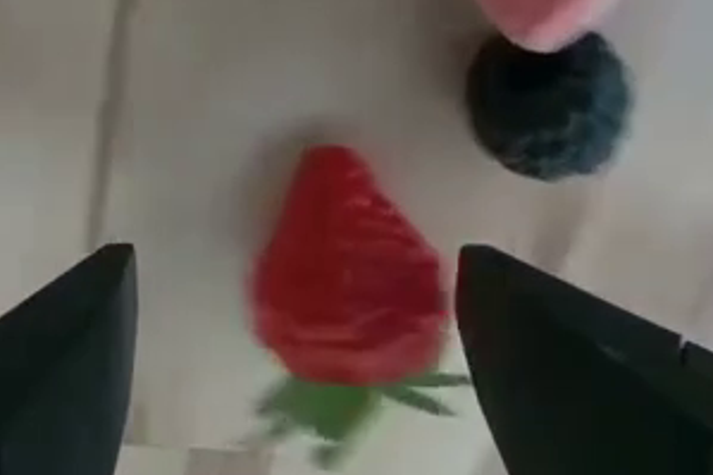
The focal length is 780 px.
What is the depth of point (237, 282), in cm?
13.7
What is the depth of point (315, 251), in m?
0.12
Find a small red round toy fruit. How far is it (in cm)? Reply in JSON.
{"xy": [351, 301], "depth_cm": 11.9}
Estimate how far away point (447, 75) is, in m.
0.12
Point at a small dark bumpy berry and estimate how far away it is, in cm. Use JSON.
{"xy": [547, 99], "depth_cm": 10.7}
